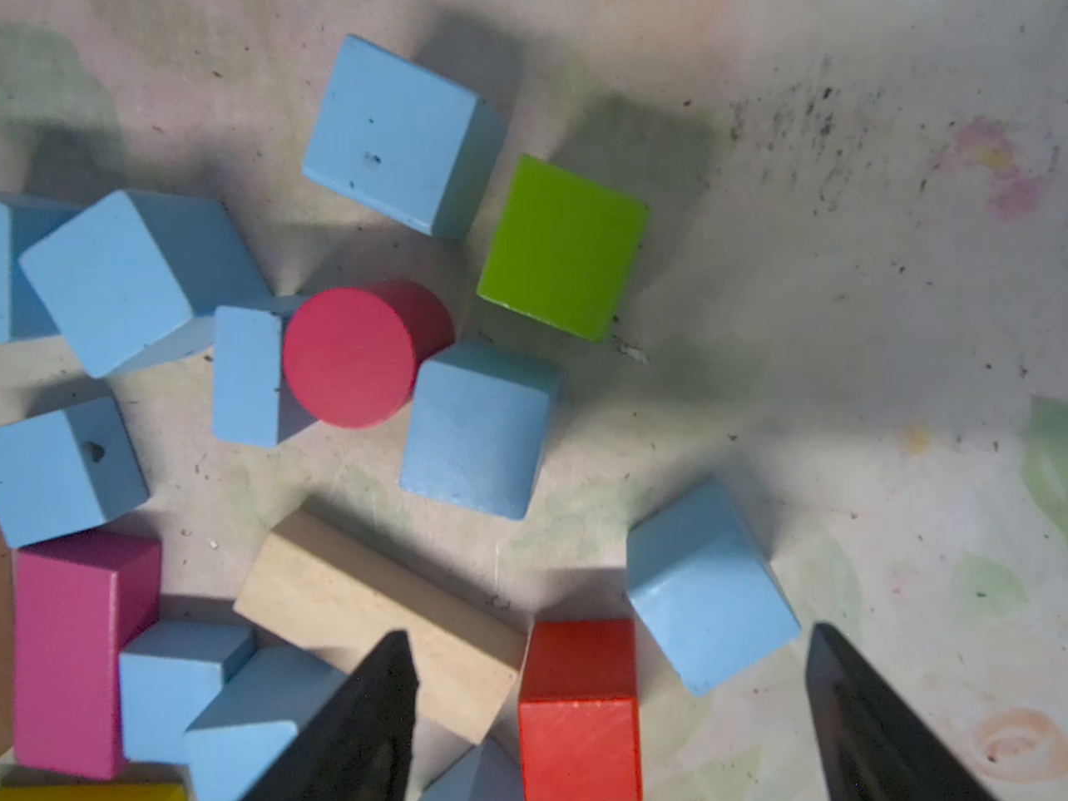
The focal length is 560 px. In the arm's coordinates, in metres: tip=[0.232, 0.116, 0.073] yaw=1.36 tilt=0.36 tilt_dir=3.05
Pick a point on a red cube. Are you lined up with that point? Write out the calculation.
Red cube: pixel (578, 702)
Going straight down, the gripper lands at: (611, 496)
Gap right in the image ≈ -0.006 m
Gap up in the image ≈ -0.037 m
Image right, in the arm's axes = (cos(yaw), sin(yaw)) = (cos(1.36), sin(1.36)) = (0.209, 0.978)
Image up, in the arm's axes = (-sin(yaw), cos(yaw)) = (-0.978, 0.209)
Move = gap right × image right + gap up × image up = -0.006 × (0.209, 0.978) + (-0.037) × (-0.978, 0.209) = (0.035, -0.014) m
Goal = tip + move = (0.232, 0.116) + (0.035, -0.014) = (0.267, 0.102) m
Length of the move = √(0.035² + (-0.014)²) = 0.038 m
Lined up (within 0.02 m)? 0.038 ≥ 0.02, so no
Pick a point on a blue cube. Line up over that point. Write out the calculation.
Blue cube: pixel (707, 585)
Going straight down, the gripper lands at: (611, 496)
Gap right in the image ≈ 0.023 m
Gap up in the image ≈ -0.007 m
Image right, in the arm's axes = (cos(yaw), sin(yaw)) = (cos(1.36), sin(1.36)) = (0.209, 0.978)
Image up, in the arm's axes = (-sin(yaw), cos(yaw)) = (-0.978, 0.209)
Move = gap right × image right + gap up × image up = 0.023 × (0.209, 0.978) + (-0.007) × (-0.978, 0.209) = (0.012, 0.021) m
Goal = tip + move = (0.232, 0.116) + (0.012, 0.021) = (0.244, 0.137) m
Length of the move = √(0.012² + 0.021²) = 0.024 m
Lined up to begin with (within 0.02 m)? 0.024 ≥ 0.02, so no
